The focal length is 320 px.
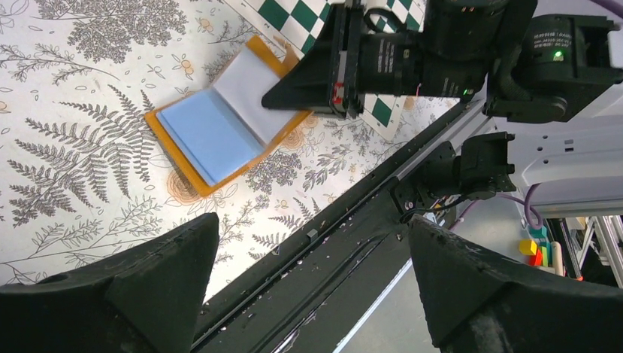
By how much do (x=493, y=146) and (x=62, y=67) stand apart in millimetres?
507

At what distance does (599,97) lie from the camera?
0.831 feet

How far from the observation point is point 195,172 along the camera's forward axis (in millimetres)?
331

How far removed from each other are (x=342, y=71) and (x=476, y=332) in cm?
24.9

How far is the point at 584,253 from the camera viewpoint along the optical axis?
923 millimetres

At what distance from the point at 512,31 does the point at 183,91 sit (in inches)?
12.23

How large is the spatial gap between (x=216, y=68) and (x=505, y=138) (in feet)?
1.275

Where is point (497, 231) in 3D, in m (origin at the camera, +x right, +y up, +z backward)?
(0.392, -0.116, -0.671)

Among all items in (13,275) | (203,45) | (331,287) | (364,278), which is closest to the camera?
(13,275)

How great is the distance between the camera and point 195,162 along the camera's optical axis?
32.5 centimetres

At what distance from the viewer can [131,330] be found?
0.079 m

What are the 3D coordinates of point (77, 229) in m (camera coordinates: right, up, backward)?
(-0.204, -0.047, -0.281)

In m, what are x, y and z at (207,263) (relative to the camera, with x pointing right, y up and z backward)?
(-0.042, -0.035, -0.131)

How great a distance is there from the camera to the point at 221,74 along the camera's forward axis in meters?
0.346

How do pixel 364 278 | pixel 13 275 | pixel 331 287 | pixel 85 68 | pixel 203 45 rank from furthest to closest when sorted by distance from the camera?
pixel 364 278, pixel 331 287, pixel 203 45, pixel 85 68, pixel 13 275

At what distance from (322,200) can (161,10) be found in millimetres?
290

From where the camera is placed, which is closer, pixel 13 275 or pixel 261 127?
pixel 13 275

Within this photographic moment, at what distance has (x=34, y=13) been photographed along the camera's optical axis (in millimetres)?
290

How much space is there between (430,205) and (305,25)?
1.152ft

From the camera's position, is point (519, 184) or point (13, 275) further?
point (519, 184)

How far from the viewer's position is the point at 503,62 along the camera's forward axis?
25.2cm

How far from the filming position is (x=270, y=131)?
1.142ft
